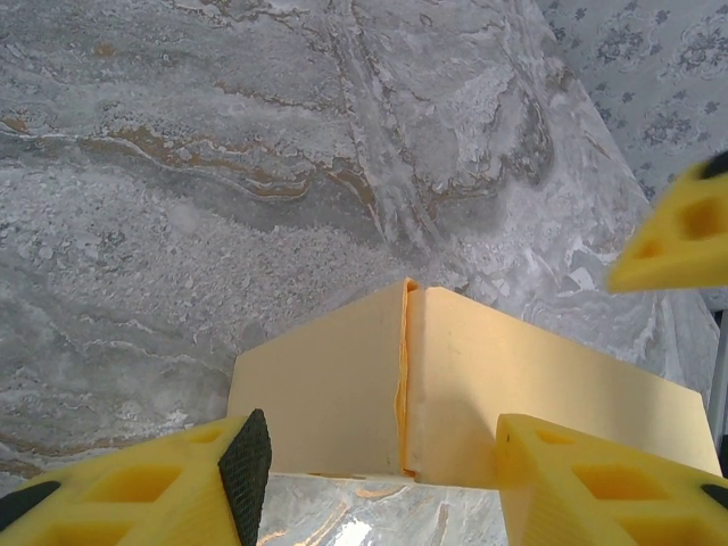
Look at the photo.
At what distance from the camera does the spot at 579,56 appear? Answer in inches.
about 21.7 in
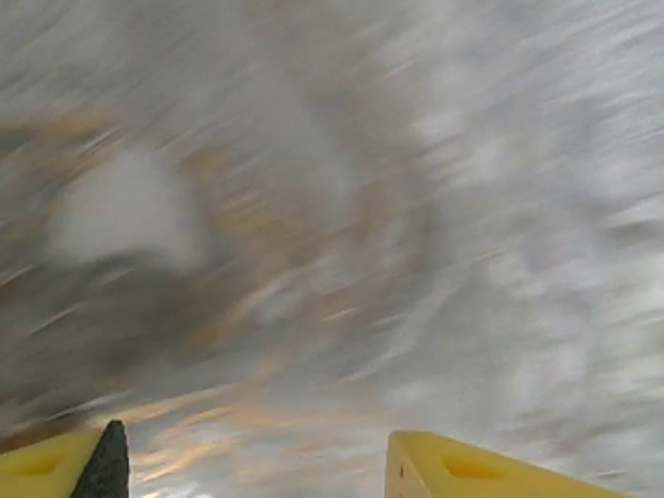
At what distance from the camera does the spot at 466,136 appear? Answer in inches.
about 5.2 in
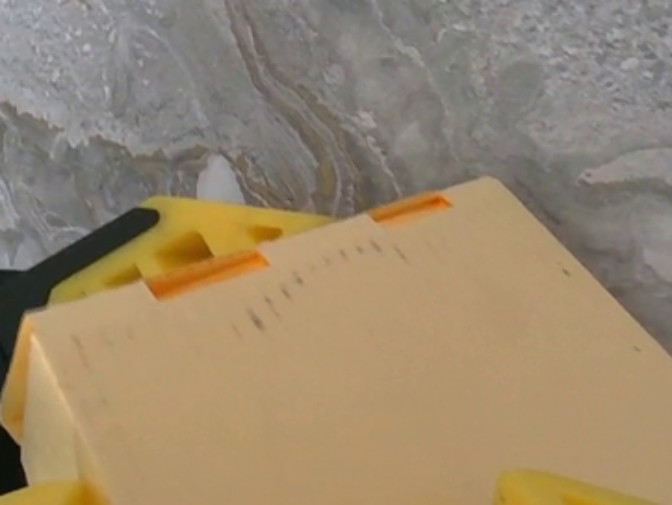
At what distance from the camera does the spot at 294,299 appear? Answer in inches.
about 4.5 in
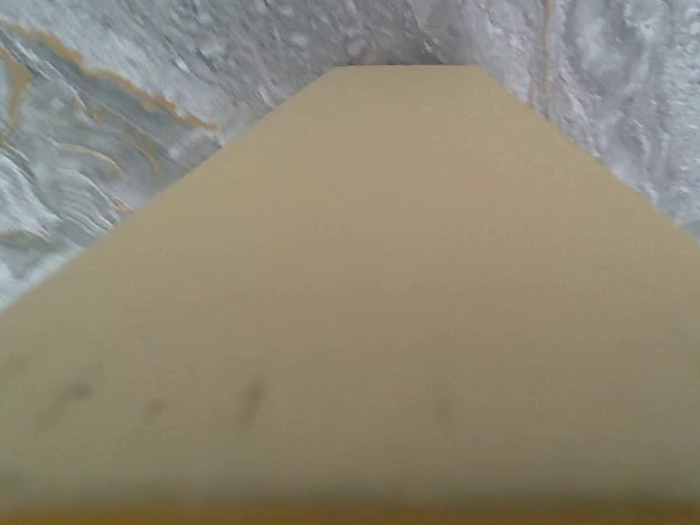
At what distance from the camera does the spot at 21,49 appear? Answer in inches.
about 5.5 in
